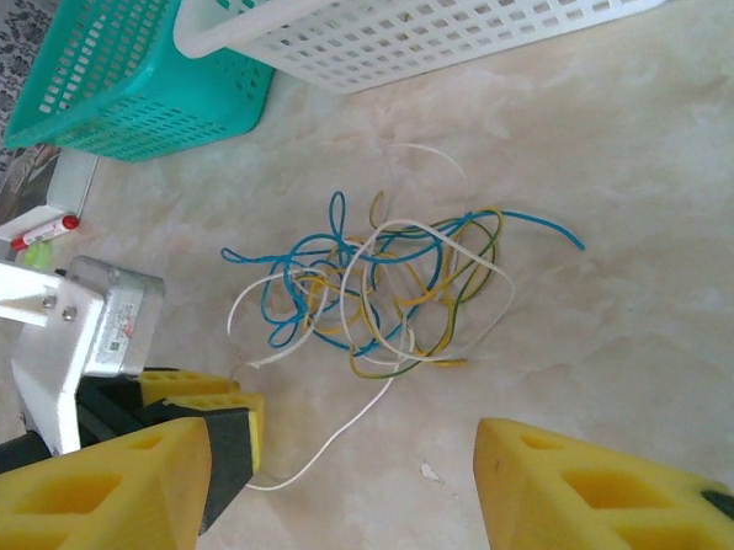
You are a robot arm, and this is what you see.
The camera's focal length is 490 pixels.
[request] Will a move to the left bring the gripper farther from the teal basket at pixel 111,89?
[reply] nope
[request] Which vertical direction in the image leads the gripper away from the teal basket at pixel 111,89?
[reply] down
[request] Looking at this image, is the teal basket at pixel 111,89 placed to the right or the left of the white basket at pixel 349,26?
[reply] left
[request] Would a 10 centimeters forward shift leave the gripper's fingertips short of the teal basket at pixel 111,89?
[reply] yep
